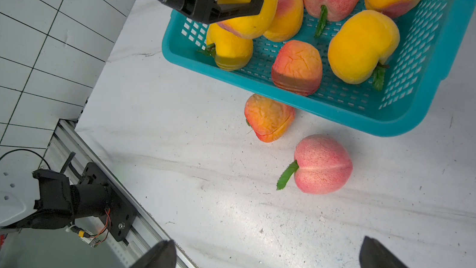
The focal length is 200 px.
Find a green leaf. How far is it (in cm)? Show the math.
Pixel: (287, 176)
Endpoints: (276, 189), (296, 161)
Span in pixels = sqrt((296 - 276)^2 + (189 - 161)^2) = 34 px
Physical span ≈ 4.2 cm
Depth = focal length * physical span / span in pixels = 200 * 4.2 / 34 = 24.7 cm
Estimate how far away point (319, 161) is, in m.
0.236
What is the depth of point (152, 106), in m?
0.447
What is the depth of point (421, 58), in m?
0.201
